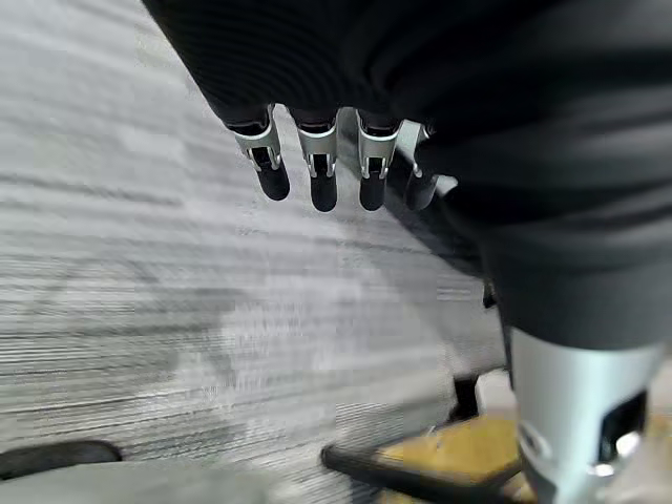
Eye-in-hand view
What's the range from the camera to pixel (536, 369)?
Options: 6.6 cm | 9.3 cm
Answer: 6.6 cm
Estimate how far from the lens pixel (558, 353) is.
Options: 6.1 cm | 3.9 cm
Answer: 6.1 cm
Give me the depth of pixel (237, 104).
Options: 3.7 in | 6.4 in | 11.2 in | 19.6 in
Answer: 3.7 in
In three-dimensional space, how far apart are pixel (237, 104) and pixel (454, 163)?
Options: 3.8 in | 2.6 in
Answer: 2.6 in
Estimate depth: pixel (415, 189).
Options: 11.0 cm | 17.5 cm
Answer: 17.5 cm
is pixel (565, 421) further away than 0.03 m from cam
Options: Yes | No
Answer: Yes
